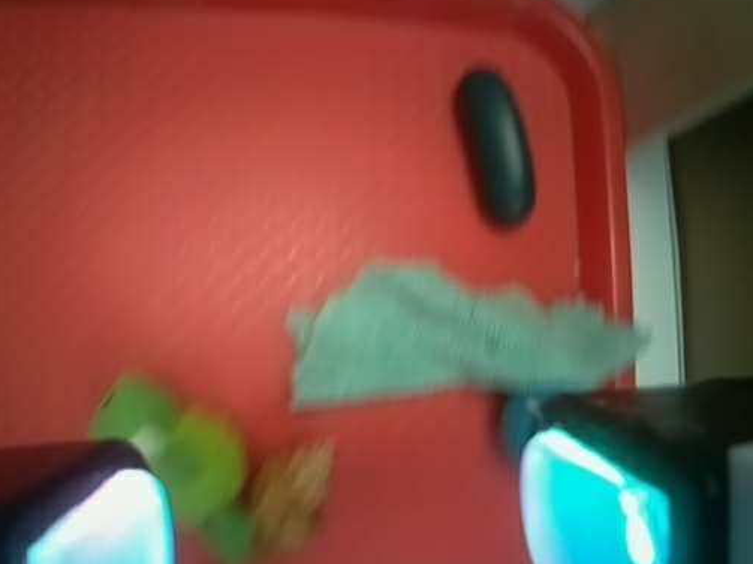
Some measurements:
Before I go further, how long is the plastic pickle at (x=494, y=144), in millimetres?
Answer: ~72 mm
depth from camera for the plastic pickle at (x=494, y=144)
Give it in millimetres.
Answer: ~219 mm
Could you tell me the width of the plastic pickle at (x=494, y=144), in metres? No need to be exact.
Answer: ~0.03 m
